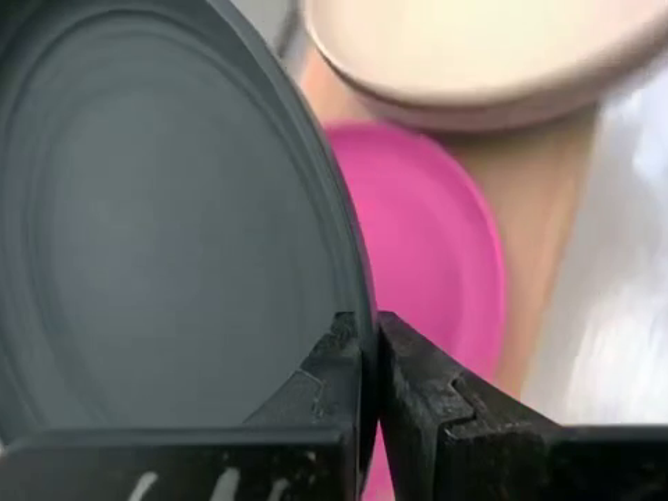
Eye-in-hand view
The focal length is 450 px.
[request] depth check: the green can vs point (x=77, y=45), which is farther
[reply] No green can in view
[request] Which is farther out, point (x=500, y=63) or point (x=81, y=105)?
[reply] Point (x=500, y=63)
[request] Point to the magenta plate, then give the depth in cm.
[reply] (x=422, y=251), 22.5 centimeters
